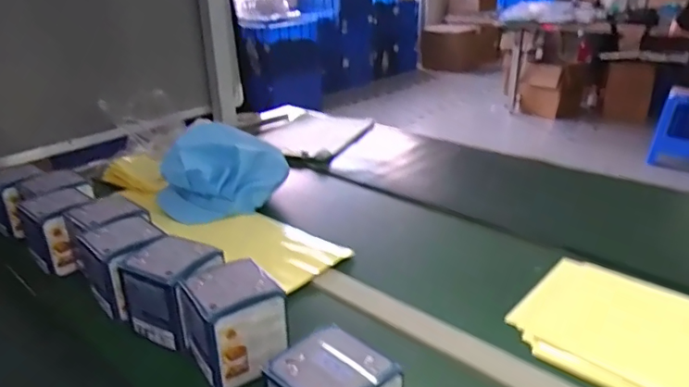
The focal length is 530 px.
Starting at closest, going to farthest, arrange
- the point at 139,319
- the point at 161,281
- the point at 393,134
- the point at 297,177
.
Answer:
the point at 161,281 → the point at 139,319 → the point at 297,177 → the point at 393,134

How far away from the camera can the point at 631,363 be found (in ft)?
1.99

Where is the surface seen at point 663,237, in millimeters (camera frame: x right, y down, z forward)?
(1125, 155, 1853)

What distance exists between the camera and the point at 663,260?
185.0cm

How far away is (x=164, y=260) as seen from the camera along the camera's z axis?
0.58m

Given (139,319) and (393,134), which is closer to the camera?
(139,319)

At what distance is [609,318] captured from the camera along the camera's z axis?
2.129 feet

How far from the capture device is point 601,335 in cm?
63.0

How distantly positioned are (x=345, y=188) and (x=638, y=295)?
656mm

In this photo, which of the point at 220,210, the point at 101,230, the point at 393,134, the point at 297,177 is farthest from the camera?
the point at 393,134

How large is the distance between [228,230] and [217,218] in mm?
30

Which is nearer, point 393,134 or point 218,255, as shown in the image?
point 218,255

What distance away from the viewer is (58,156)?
1.07 meters

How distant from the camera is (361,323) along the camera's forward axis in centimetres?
64.6

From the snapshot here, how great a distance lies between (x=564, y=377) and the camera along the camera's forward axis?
1.960 ft

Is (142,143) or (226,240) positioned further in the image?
(142,143)

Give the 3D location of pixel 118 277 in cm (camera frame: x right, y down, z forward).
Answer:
(-25.3, 9.3, 58.6)

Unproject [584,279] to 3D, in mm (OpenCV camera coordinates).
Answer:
(313, 112, 685)

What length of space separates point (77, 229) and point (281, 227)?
0.34 meters

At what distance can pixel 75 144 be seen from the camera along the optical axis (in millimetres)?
1085

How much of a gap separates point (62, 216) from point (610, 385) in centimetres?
68.9

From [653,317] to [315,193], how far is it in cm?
70.1

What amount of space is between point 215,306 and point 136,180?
2.306ft
